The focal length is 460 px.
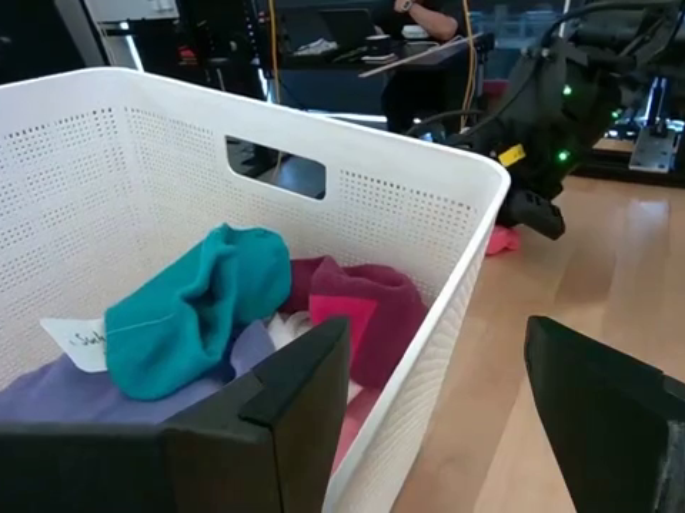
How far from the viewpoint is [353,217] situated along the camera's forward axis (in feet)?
0.893

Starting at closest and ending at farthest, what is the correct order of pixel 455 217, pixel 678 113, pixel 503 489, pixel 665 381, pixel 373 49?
pixel 665 381, pixel 455 217, pixel 503 489, pixel 678 113, pixel 373 49

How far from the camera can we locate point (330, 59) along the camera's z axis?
229.5 centimetres

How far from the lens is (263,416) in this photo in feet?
0.205

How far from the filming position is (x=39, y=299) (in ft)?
1.080

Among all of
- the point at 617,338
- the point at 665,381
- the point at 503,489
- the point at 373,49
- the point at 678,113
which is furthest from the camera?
the point at 373,49

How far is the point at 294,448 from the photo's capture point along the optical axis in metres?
0.069

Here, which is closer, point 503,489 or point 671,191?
point 503,489

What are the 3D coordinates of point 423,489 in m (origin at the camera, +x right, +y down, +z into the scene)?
(0.054, 0.154, 0.298)

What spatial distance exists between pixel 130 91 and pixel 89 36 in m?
3.822

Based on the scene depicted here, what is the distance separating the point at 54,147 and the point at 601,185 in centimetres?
63.8

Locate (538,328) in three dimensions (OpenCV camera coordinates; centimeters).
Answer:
(4.1, 1.5, 9.3)

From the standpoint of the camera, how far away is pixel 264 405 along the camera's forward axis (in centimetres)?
6.6

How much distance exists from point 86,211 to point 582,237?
1.648 feet

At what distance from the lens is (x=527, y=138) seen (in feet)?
1.480

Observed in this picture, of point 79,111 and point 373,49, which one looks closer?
point 79,111

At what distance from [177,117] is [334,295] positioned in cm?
17.4

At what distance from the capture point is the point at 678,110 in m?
0.565

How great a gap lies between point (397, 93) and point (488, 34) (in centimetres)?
56.3

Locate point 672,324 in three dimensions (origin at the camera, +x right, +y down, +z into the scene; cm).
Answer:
(29.9, 6.1, 38.9)

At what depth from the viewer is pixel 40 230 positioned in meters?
0.320

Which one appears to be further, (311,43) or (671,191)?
(311,43)

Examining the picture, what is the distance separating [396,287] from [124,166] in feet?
0.746
